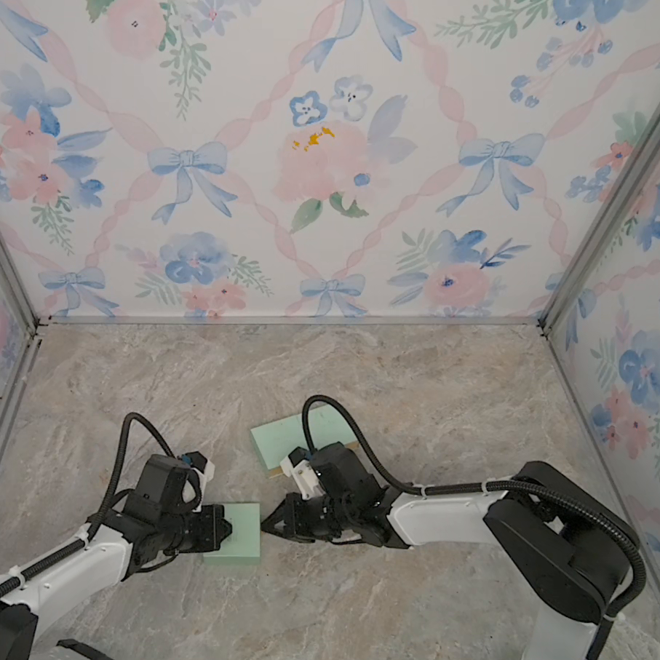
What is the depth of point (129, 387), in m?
1.114
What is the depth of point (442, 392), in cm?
111.5
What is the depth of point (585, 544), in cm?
50.6
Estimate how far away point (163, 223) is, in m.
1.083
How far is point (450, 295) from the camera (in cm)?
122.2
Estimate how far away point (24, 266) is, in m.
1.153
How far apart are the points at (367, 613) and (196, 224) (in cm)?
77.2
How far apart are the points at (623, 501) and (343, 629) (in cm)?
60.3
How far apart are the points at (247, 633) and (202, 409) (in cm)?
42.8
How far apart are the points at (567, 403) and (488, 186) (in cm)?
46.2
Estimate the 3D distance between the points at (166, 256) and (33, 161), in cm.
30.1
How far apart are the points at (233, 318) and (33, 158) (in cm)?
51.9
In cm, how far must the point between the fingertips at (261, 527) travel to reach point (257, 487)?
9.0
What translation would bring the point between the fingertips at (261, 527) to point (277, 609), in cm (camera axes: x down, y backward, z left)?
11.3, 5.4, -2.5
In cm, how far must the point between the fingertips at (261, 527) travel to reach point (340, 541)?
14.7
